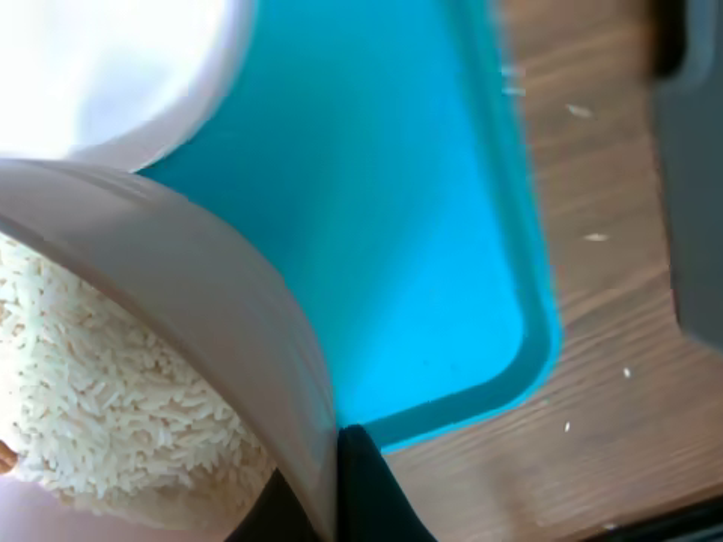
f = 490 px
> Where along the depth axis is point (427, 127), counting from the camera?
About 24 cm
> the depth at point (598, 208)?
About 27 cm
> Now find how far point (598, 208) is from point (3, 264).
About 27 cm
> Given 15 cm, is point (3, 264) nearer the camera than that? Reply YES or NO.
YES
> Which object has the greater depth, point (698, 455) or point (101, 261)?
Point (698, 455)
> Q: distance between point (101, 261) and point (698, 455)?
About 41 cm
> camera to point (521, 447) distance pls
About 33 cm
